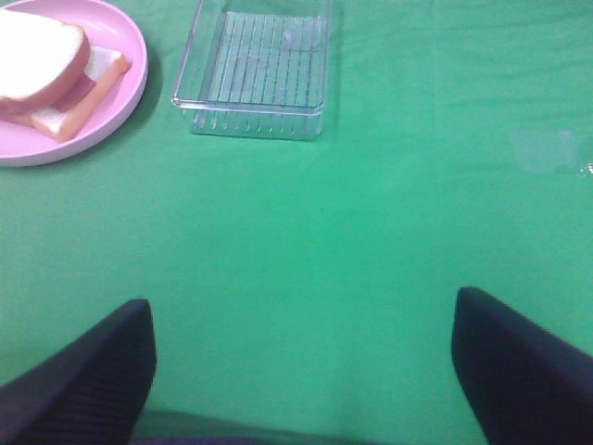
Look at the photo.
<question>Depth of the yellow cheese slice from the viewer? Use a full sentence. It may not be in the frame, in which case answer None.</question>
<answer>None</answer>
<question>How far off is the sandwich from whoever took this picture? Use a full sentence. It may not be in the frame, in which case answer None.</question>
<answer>The estimated depth of the sandwich from the camera is 40.3 centimeters.</answer>
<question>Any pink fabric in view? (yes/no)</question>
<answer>No.</answer>
